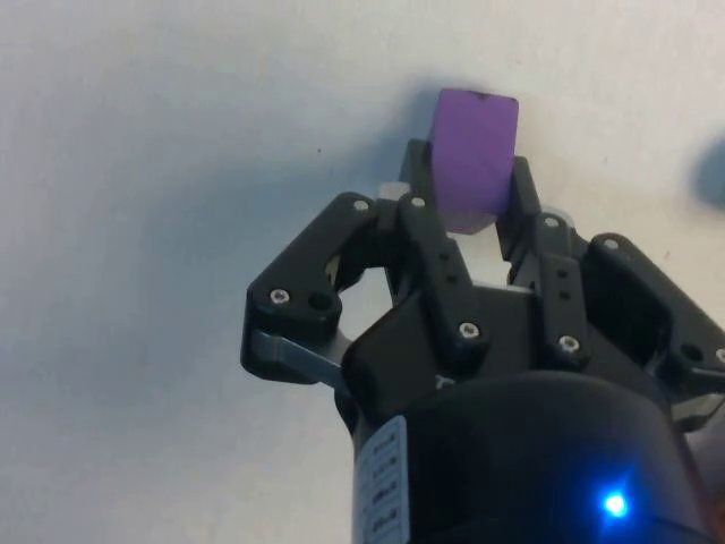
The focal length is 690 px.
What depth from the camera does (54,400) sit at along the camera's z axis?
370mm

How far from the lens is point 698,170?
27.9 cm

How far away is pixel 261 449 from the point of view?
39.2 centimetres

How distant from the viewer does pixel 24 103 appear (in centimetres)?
26.7

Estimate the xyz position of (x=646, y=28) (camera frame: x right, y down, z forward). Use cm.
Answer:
(9.9, -9.0, 24.4)

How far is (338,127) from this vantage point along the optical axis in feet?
0.884

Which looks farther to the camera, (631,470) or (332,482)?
(332,482)

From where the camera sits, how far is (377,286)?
1.046 feet

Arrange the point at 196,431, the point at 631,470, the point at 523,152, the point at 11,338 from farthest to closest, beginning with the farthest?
1. the point at 196,431
2. the point at 11,338
3. the point at 523,152
4. the point at 631,470

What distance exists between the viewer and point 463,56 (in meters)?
0.251

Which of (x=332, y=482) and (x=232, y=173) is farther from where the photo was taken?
(x=332, y=482)

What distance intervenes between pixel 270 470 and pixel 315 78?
0.239m

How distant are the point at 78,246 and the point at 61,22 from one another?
0.326ft

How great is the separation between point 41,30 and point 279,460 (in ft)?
0.829

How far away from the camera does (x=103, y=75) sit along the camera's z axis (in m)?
0.259

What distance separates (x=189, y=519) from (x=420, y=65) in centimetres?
31.9

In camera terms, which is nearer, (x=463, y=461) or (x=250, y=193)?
(x=463, y=461)

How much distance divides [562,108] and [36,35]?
0.639ft

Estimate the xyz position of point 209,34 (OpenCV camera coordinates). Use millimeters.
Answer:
(-56, -89, 248)

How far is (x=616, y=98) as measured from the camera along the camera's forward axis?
0.853 ft

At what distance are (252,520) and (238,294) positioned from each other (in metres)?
0.183

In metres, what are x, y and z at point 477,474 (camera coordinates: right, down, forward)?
(0.017, 0.029, 0.105)

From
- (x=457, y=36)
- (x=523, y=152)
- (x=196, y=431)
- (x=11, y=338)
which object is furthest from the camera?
(x=196, y=431)
